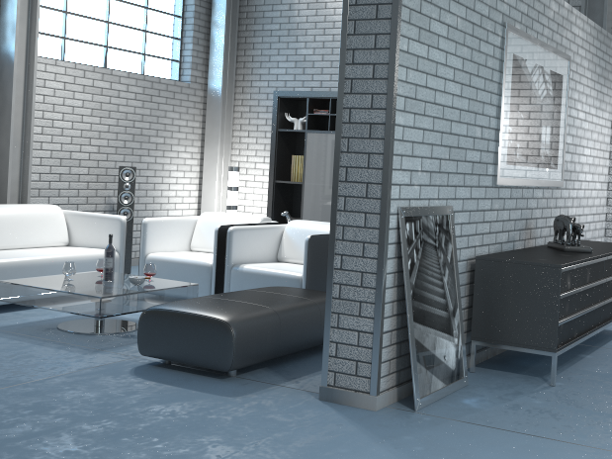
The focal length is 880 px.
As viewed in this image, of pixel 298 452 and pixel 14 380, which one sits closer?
pixel 298 452

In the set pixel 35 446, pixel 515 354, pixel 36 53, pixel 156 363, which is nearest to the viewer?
pixel 35 446

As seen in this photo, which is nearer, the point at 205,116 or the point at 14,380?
the point at 14,380

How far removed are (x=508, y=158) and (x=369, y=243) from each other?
1.72 m

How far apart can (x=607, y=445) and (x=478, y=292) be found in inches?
55.9

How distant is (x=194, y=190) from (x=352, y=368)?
614cm

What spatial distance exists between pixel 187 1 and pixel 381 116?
6316 mm

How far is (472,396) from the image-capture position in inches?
180

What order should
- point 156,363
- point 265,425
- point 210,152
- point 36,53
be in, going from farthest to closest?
point 210,152 > point 36,53 > point 156,363 > point 265,425

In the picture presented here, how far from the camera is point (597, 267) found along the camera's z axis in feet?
18.4

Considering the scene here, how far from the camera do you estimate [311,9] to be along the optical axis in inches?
379

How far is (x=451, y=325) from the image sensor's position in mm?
4685

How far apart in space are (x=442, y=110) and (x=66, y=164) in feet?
16.1

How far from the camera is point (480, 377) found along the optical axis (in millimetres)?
5004

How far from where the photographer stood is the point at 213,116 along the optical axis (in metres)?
9.98

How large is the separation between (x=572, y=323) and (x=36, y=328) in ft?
11.2

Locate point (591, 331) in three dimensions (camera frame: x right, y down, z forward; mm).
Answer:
(1820, 654, 5502)

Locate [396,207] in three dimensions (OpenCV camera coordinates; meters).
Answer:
(0.44, -0.11, 4.26)

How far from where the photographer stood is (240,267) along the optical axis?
6653 millimetres

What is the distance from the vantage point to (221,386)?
459cm

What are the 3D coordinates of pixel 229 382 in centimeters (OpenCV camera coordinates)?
(-39, 79, 468)

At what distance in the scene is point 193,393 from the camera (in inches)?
175

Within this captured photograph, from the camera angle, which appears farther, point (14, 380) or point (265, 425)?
point (14, 380)
